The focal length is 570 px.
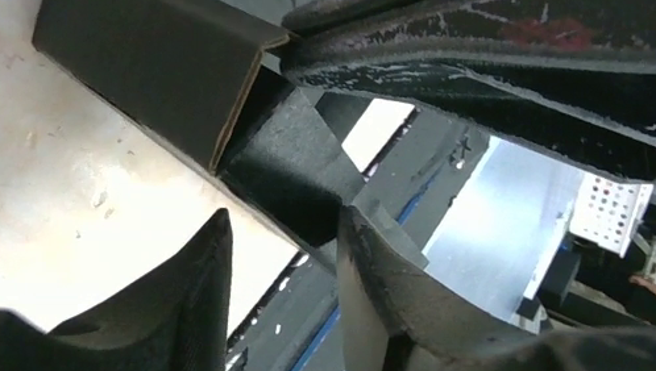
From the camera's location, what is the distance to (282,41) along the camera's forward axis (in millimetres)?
107

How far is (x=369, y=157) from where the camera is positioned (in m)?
0.326

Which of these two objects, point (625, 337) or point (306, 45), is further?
point (306, 45)

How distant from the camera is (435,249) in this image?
45.7cm

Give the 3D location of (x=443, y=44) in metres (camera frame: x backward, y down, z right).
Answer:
(-0.088, -0.022, 0.018)

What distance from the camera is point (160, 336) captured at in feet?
0.229

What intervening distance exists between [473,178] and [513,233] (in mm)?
211

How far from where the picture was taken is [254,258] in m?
0.266

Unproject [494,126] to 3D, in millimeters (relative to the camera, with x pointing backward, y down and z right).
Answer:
(-122, -13, 35)

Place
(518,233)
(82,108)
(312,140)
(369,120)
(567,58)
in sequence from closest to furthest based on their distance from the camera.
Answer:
1. (567,58)
2. (312,140)
3. (82,108)
4. (369,120)
5. (518,233)

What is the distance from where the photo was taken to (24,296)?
16.8 centimetres

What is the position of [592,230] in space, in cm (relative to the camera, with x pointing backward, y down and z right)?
(-97.5, 7.3, 43.3)

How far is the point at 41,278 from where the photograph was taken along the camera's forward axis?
0.171m

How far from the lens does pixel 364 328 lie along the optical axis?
0.083 metres

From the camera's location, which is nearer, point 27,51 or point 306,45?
point 306,45

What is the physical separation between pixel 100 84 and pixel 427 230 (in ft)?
1.074

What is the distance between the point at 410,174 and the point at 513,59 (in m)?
0.292

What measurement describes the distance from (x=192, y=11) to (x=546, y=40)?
0.068m

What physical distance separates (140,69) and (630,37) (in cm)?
9.2

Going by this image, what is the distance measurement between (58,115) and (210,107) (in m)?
0.073

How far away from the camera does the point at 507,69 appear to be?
9.9 cm

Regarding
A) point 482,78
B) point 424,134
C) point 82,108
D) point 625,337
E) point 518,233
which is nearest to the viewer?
point 625,337

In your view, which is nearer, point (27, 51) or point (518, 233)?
point (27, 51)
